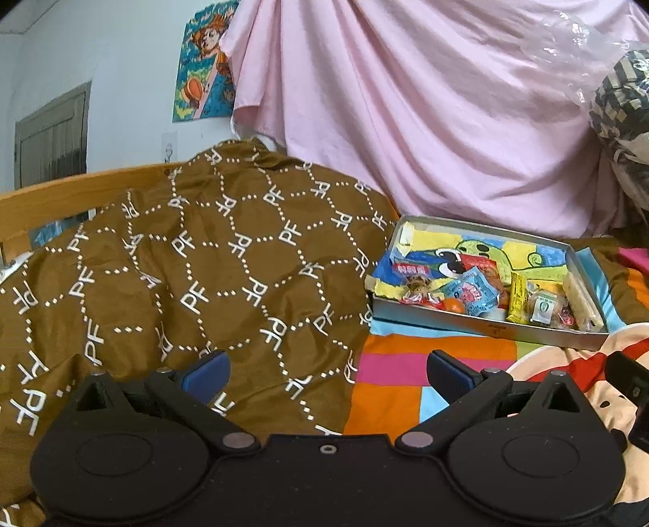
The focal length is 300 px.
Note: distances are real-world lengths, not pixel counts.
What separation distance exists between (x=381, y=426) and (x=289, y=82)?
0.640m

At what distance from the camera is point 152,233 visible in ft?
1.033

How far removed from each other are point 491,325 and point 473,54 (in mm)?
578

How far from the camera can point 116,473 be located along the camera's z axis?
0.039 meters

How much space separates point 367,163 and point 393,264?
23.3 cm

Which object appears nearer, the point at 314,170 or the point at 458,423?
the point at 458,423

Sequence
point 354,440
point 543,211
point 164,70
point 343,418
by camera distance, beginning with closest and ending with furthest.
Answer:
point 354,440 → point 343,418 → point 543,211 → point 164,70

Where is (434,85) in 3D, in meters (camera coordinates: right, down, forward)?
(0.231, -0.383, 0.538)

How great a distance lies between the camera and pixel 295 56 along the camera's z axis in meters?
0.550

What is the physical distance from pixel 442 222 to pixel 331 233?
261 mm

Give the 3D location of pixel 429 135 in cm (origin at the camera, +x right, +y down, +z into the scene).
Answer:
(21.9, -27.1, 57.4)

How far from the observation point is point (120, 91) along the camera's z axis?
73.9 cm

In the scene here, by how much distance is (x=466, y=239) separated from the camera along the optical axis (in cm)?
53.5

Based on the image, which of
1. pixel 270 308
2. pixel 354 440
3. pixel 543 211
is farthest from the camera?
pixel 543 211

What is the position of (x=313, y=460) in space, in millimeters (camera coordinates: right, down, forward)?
(-2, 41, 53)

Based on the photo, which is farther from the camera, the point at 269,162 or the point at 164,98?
the point at 164,98

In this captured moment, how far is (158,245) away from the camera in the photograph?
31.3 cm

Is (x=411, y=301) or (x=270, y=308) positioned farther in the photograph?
(x=411, y=301)

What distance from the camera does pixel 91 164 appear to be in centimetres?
85.1

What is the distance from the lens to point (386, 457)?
0.054 m

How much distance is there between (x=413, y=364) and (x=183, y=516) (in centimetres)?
32.2

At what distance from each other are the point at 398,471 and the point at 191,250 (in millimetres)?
354

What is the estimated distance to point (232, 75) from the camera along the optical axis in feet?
1.853
